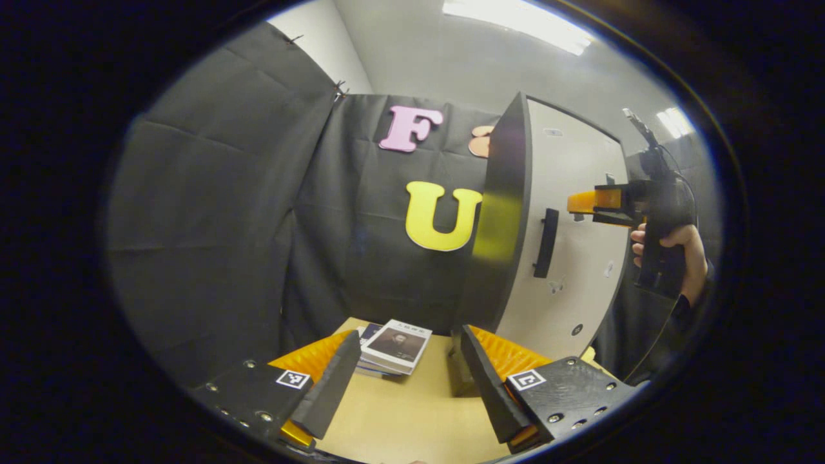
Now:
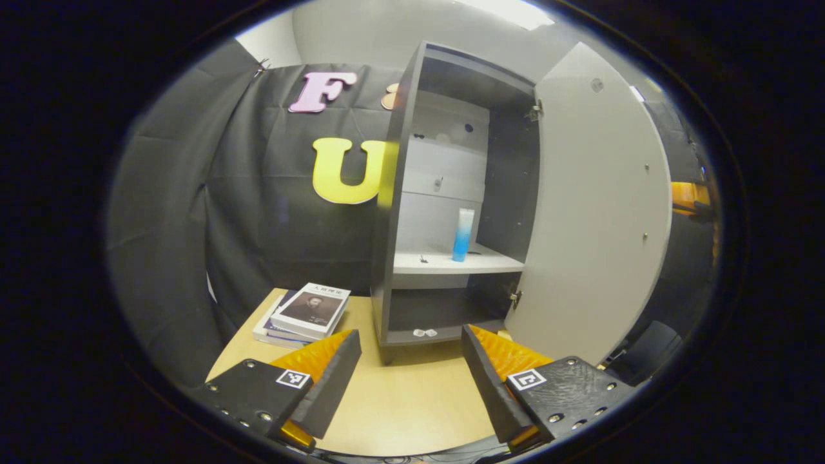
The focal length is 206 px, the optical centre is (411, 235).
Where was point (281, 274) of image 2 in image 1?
[360, 306]
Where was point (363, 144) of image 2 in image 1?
[455, 192]
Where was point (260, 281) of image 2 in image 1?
[337, 309]
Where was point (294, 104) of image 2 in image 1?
[384, 139]
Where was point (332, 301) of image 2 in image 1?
[416, 339]
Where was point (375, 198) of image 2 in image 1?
[468, 248]
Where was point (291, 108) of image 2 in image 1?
[382, 144]
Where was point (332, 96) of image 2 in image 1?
[422, 136]
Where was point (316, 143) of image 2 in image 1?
[409, 186]
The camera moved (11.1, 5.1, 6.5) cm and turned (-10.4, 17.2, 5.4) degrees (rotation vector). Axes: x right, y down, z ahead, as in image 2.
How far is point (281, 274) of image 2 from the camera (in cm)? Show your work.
Match in image 1: (360, 306)
Lens distortion: too large to triangulate
Depth ≈ 76.2 cm
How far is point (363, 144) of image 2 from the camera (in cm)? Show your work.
Match in image 1: (455, 192)
Lens distortion: too large to triangulate
Depth ≈ 77.9 cm
